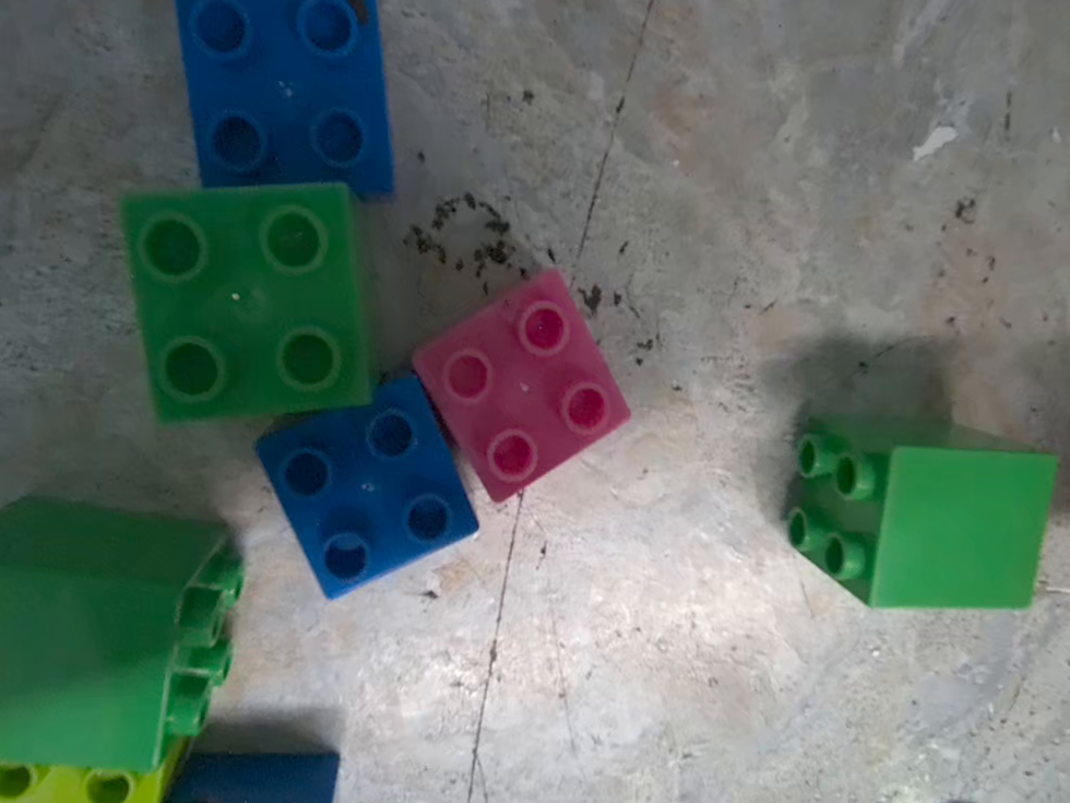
If I put my fingers on the right side of the green brick @ [246, 261], from the camera's view, are they between the green brick @ [246, 261] and the pink brick @ [515, 375]?

Yes

If the green brick @ [246, 261] tows the pink brick @ [515, 375] behind it, which way is the pair heading in the image, right or left?

Left

